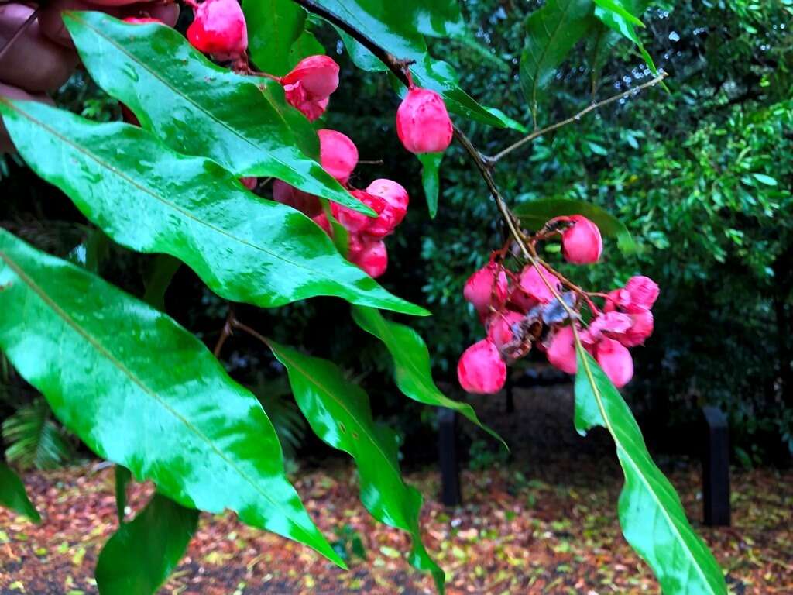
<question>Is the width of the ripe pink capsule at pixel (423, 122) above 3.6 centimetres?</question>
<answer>No</answer>
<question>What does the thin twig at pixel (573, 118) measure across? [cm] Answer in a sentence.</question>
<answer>The span of the thin twig at pixel (573, 118) from edge to edge is 0.2 centimetres.</answer>
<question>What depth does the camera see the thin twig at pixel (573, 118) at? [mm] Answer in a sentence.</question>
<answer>Along the camera's viewing axis, the thin twig at pixel (573, 118) is 423 millimetres out.</answer>
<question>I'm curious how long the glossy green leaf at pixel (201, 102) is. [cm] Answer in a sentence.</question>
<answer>The span of the glossy green leaf at pixel (201, 102) along its longest direction is 9.8 centimetres.</answer>
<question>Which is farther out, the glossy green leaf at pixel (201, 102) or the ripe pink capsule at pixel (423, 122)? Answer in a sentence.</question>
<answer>Of the glossy green leaf at pixel (201, 102) and the ripe pink capsule at pixel (423, 122), the more distant from the viewpoint is the ripe pink capsule.</answer>
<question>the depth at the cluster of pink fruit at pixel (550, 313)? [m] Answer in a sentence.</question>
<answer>From where the picture was taken, the cluster of pink fruit at pixel (550, 313) is about 0.377 metres away.</answer>
